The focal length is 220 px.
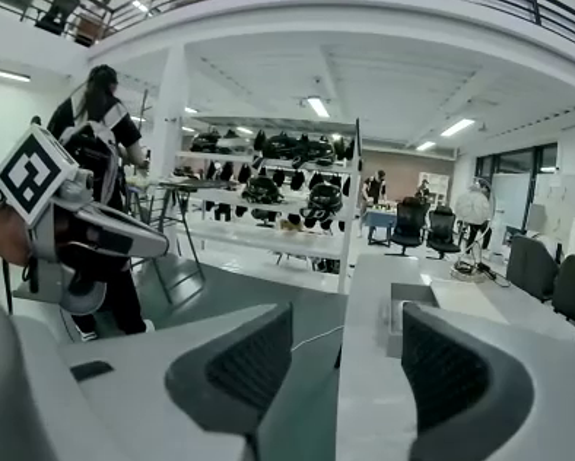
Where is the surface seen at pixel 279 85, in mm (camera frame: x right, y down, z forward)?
(-250, -2449, 3355)

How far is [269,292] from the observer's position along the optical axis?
1.996 m

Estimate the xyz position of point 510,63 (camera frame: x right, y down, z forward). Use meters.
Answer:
(1.853, -1.443, 0.939)

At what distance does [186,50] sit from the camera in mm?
1976

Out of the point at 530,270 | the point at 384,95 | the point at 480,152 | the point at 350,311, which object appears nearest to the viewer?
the point at 350,311

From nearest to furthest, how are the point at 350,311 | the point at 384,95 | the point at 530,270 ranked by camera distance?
the point at 350,311 → the point at 530,270 → the point at 384,95

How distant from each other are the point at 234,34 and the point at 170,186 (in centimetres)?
158.6

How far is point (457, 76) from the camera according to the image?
1.799 metres

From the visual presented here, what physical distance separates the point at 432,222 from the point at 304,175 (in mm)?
2443

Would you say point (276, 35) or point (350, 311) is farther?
point (276, 35)

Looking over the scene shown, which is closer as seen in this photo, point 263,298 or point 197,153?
point 263,298

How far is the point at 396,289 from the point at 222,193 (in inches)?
85.96

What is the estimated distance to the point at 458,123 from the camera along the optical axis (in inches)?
99.66

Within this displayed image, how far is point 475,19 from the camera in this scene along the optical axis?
34.55 inches

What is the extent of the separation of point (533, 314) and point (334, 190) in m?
1.762

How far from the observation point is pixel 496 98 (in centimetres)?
187.9

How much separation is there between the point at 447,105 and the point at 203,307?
411.3 cm

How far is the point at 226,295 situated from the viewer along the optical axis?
6.285 ft

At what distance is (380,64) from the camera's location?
2.123 metres

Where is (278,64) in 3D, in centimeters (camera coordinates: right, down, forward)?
(-25.1, -227.8, 263.3)

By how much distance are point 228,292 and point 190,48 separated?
2.564 metres

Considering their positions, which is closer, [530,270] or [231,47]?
[530,270]

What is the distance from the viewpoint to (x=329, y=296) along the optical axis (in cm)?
194.9
